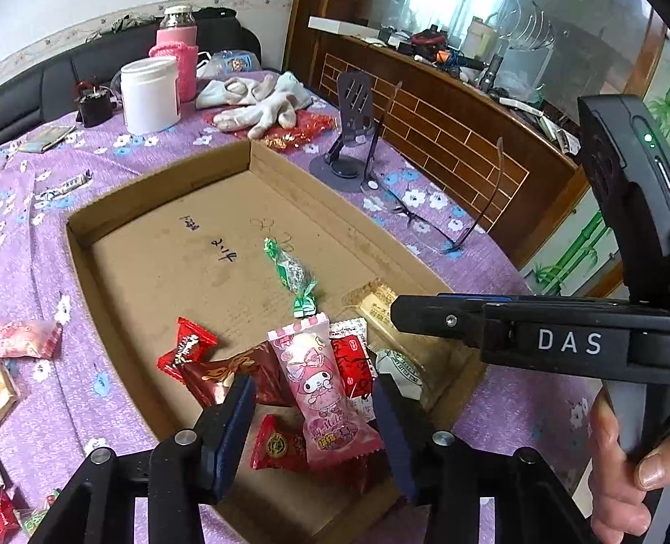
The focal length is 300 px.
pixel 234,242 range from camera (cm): 24.1
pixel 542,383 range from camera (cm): 22.5
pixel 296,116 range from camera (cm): 39.4
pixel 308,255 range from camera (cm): 25.1
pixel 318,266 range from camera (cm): 24.5
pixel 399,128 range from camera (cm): 93.0
